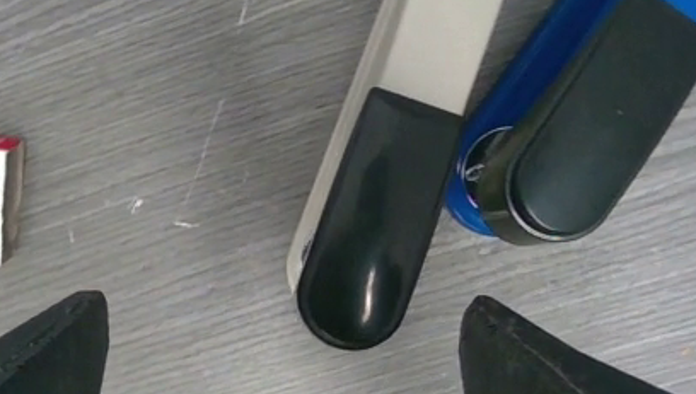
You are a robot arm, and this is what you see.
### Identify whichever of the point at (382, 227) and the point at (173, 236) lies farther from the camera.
point at (173, 236)

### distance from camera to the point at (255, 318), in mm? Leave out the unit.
247

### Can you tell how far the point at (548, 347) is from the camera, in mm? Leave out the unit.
113

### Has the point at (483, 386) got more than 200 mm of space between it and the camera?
No

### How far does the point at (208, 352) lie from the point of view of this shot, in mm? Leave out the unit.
249

